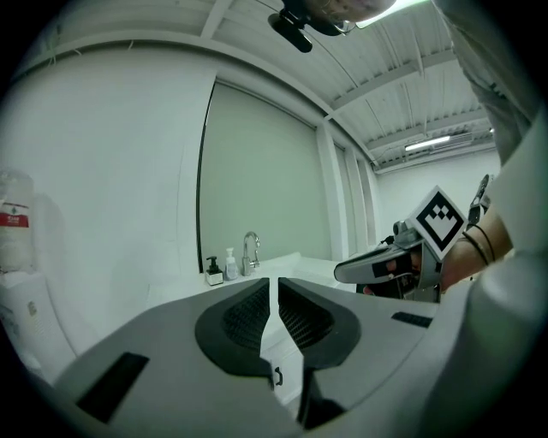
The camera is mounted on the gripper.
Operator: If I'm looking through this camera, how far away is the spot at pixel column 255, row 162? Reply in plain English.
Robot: Its depth is about 108 centimetres.
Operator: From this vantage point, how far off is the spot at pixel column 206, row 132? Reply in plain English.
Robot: It's roughly 83 centimetres from the lens.
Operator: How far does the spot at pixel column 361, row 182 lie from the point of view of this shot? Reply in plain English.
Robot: The camera is 284 centimetres from the spot at pixel column 361, row 182.
